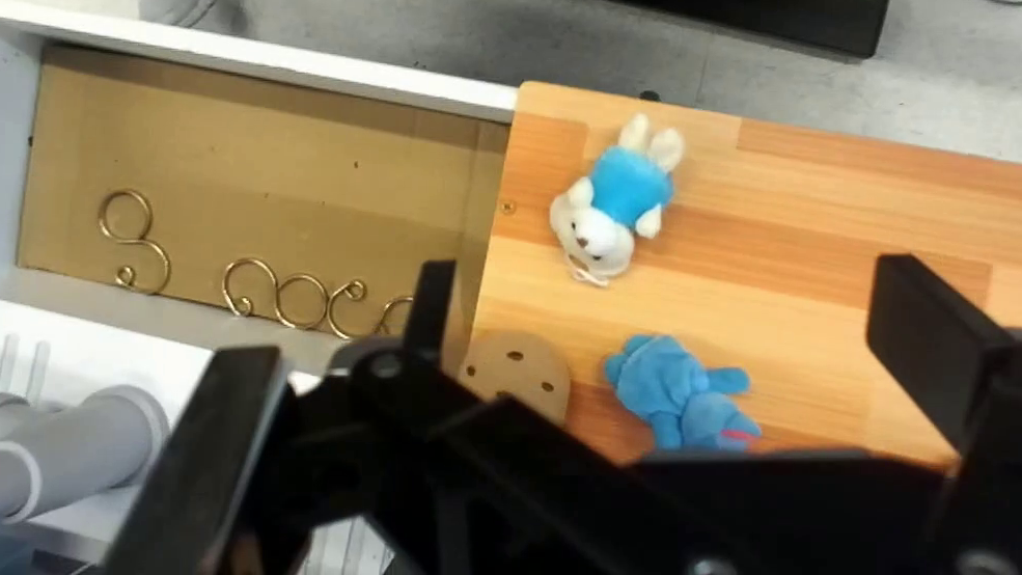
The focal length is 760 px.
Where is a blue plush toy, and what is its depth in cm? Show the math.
Pixel: (671, 391)
Edges: (616, 392), (741, 392)
Apparent span = 741 − 616 = 125 px
Actual span ≈ 5.7 cm
Distance from the camera = focal length × actual span / apparent span = 760 × 5.7 / 125 = 34.7 cm
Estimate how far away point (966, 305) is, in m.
0.13
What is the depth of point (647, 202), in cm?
33.3
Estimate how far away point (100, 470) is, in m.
0.38
